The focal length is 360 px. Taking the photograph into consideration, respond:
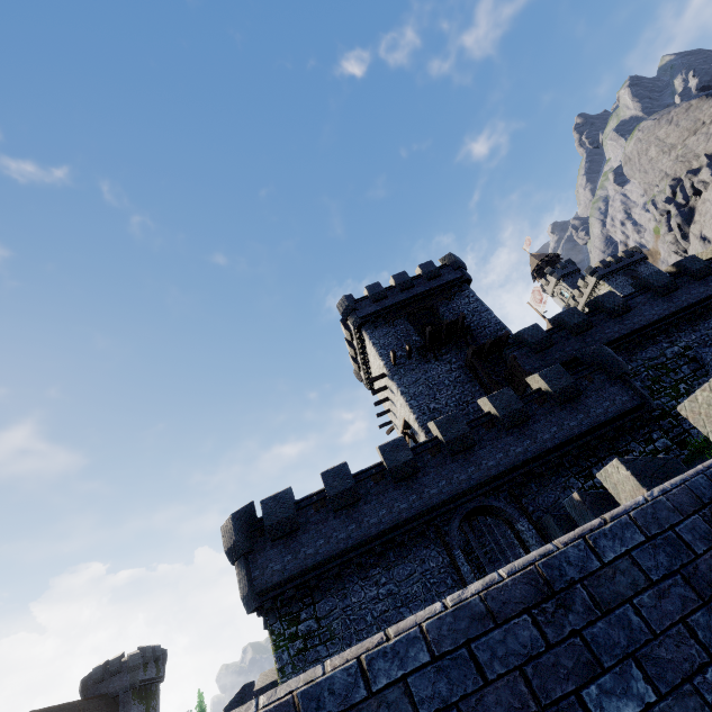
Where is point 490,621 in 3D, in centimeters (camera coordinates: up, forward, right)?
(-108, 147, 55)

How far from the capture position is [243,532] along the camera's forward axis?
53.1ft

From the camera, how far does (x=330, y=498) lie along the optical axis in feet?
53.5

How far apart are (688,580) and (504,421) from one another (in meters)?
16.9

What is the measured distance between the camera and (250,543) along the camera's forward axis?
1601 centimetres

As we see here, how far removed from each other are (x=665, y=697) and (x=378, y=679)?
1.04 meters

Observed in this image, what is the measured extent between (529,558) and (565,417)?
18.5 metres

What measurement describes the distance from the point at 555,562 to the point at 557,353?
79.5 feet

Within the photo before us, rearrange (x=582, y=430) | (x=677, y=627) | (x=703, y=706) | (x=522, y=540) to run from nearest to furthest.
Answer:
(x=703, y=706), (x=677, y=627), (x=522, y=540), (x=582, y=430)

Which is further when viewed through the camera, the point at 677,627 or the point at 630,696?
the point at 677,627

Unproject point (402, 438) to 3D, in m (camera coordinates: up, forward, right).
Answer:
(-3.99, 17.46, 2.26)

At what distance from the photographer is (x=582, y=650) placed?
1393 mm

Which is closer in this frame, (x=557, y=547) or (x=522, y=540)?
(x=557, y=547)

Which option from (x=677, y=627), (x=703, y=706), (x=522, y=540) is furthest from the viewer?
(x=522, y=540)

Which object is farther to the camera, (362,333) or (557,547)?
(362,333)

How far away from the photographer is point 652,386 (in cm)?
2111

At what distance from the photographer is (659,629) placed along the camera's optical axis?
1.44 m

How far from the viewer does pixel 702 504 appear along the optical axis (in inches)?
73.0

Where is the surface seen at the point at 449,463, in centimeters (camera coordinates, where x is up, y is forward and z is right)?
(-508, 1693, 441)

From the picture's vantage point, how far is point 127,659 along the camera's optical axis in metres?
48.1

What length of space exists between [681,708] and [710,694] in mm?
135

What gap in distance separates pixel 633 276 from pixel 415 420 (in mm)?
62924

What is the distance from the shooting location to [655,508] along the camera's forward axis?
174cm
